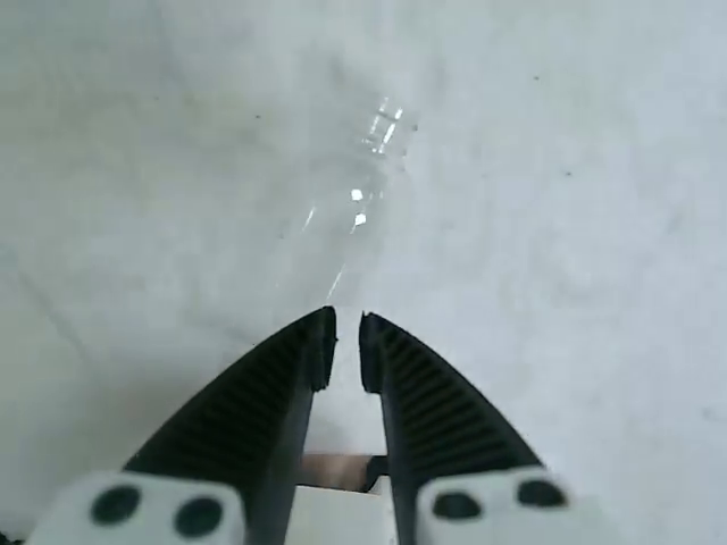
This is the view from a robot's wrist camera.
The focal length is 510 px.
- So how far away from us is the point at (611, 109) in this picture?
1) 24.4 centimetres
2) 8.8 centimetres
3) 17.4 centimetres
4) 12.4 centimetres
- 3)
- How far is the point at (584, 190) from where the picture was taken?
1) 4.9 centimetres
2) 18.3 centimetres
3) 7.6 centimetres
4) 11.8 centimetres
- 2)
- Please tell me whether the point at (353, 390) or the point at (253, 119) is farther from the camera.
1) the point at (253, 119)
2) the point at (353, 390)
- 2)
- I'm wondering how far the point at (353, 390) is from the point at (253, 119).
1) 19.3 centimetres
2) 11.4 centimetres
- 2)
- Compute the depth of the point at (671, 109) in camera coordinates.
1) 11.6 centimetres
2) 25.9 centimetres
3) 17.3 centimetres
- 3)
